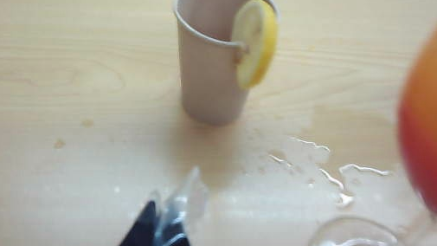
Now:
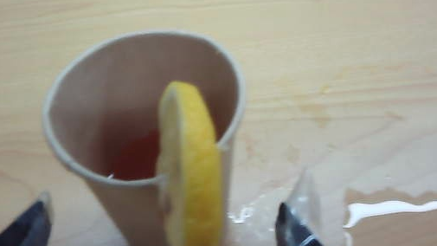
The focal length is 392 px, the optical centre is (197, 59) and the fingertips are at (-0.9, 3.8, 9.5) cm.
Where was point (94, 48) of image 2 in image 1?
out of view
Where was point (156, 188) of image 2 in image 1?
[236, 46]
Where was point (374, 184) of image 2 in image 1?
[333, 101]
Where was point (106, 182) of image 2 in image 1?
[207, 38]
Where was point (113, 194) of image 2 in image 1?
[204, 53]
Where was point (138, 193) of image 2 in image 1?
[222, 51]
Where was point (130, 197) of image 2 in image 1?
[216, 54]
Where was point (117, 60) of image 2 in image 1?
out of view
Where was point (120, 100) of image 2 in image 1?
[197, 19]
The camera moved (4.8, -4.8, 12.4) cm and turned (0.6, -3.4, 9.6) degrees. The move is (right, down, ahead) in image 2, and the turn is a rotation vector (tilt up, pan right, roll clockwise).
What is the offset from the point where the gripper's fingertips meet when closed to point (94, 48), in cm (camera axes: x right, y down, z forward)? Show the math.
Same point in image 1: out of view, so can't triangulate
Depth ≈ 16.2 cm
Right of the camera = (x - centre x) · depth / focal length = (94 - 197) · 16.2 / 392 = -4.3 cm
Down from the camera = (y - centre y) · depth / focal length = (48 - 59) · 16.2 / 392 = -0.5 cm
Offset = (right, down, depth) - fingertips = (-4.3, -0.5, 16.2) - (-0.9, 3.8, 9.5) = (-3.4, -4.3, 6.7) cm
Would the fingertips close on that exact spot? no
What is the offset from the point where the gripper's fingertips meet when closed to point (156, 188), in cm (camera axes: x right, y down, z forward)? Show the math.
Same point in image 1: (236, 46)
Lens distortion: small
With the camera's turn undone = (236, 46) rotated by (-0.6, 3.4, -9.6) degrees = (257, 42)
Parallax in y = 42 - 188 = -146 px
Pixels from centre = 42 - 59 = -17 px
Depth = (focal length · move down - pixels from centre · move ahead) / parallax = (392 · (-4.8) - (-17) · 12.4) / (-146) = (-1881.6 - (-210.8)) / (-146) = -1670.8 / (-146) = 11.4 cm
Right of the camera = (x - centre x) · depth / focal length = (156 - 197) · 11.4 / 392 = -1.2 cm
Down from the camera = (y - centre y) · depth / focal length = (188 - 59) · 11.4 / 392 = 3.8 cm
Offset = (right, down, depth) - fingertips = (-1.2, 3.8, 11.4) - (-0.9, 3.8, 9.5) = (-0.3, 0.0, 1.9) cm
Would the fingertips close on that exact spot? no
